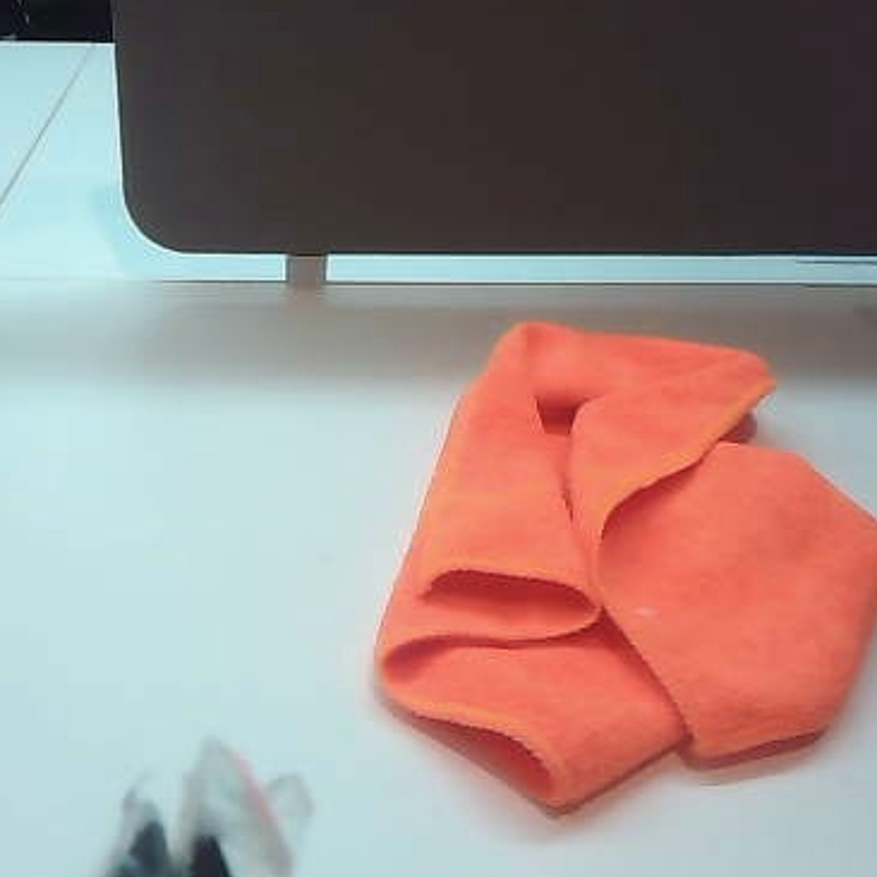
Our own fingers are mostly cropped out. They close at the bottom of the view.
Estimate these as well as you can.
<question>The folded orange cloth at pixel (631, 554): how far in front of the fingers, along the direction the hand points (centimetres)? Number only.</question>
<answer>24.2</answer>
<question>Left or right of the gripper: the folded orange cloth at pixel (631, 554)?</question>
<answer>right</answer>
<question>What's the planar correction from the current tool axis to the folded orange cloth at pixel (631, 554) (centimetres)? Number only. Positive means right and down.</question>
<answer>(12.7, 13.6)</answer>
